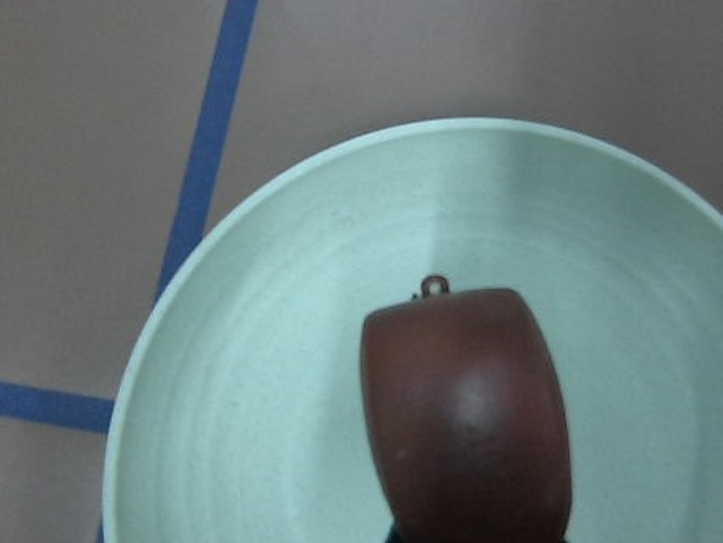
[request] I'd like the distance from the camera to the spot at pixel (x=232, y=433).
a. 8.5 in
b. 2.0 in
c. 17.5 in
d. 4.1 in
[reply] a
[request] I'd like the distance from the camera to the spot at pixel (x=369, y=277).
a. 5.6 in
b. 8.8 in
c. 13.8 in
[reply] b
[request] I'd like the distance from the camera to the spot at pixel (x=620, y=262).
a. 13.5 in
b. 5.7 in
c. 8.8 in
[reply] c
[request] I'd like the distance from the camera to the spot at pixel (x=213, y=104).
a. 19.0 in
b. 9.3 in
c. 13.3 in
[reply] b
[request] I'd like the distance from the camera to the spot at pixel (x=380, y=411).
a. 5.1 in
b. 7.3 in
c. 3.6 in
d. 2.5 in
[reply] a
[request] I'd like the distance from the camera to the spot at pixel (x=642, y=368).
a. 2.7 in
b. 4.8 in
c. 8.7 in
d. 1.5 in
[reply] c
